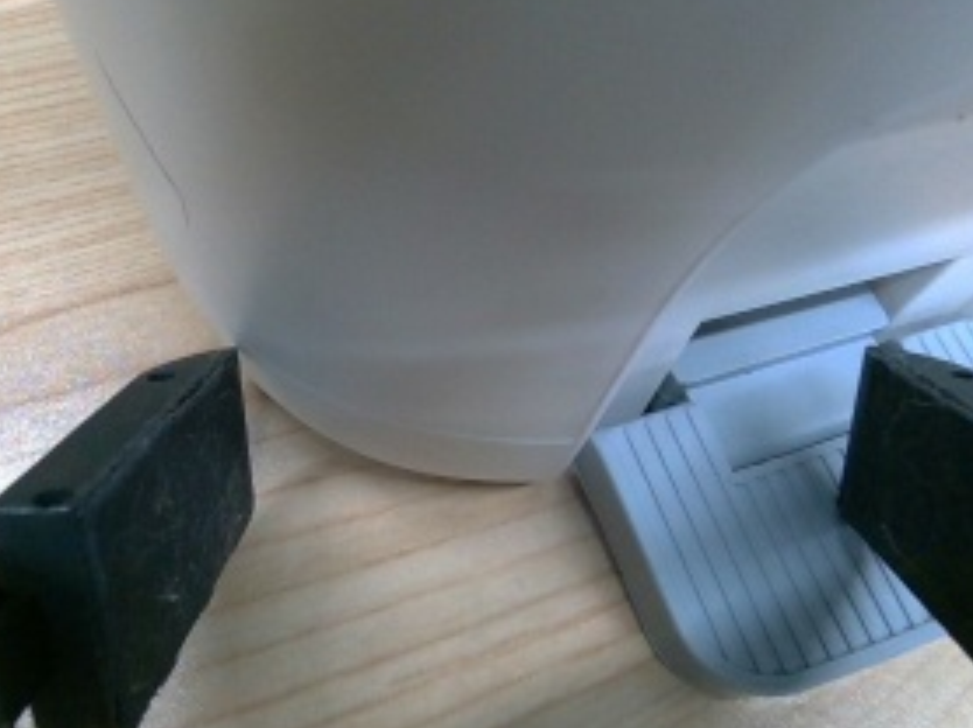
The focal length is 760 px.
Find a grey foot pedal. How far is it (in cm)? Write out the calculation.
Position in the image: (775, 607)
Opposite edges: (714, 379), (816, 684)
Size in the image = √((816 - 714)² + (684 - 379)²) = 322 px
Physical size ≈ 4.2 cm
Depth = focal length × physical size / size in the image = 760 × 4.2 / 322 = 9.9 cm
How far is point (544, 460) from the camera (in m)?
0.106
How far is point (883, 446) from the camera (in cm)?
8.5
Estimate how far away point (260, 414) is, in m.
0.114
